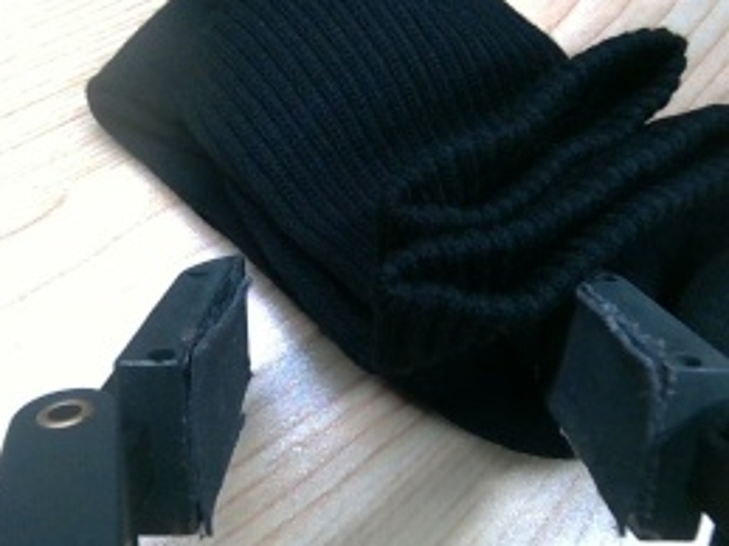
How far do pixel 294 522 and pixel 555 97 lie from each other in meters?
0.080

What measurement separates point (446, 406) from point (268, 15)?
7.5 cm

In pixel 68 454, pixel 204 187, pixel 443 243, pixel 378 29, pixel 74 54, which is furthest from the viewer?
pixel 74 54

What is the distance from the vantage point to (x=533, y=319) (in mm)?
83

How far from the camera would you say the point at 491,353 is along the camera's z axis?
98 millimetres

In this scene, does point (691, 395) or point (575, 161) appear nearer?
point (691, 395)

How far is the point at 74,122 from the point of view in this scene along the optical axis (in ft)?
0.457

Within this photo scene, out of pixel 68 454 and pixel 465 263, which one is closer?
pixel 68 454

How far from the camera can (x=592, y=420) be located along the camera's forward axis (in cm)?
8.2

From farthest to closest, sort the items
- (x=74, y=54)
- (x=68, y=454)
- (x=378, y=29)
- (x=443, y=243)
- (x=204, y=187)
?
(x=74, y=54), (x=204, y=187), (x=378, y=29), (x=443, y=243), (x=68, y=454)

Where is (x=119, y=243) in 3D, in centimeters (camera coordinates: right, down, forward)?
(-5.1, -0.6, 12.5)

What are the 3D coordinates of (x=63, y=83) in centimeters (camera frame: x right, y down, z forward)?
(-7.4, -4.6, 14.5)

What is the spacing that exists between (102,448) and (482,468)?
0.235ft

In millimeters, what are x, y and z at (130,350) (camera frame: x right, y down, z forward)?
(-27, 9, 71)

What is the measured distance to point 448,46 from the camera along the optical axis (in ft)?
0.334

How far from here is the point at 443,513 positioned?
4.16 inches

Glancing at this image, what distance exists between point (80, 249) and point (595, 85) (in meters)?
0.101

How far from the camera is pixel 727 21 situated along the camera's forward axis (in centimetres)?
18.6

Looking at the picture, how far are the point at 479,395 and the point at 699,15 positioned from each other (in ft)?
0.505

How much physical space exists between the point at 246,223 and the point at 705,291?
0.081m

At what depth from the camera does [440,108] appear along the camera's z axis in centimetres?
10.1

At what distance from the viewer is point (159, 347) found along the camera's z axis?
71mm

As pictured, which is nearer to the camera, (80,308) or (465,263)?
(465,263)
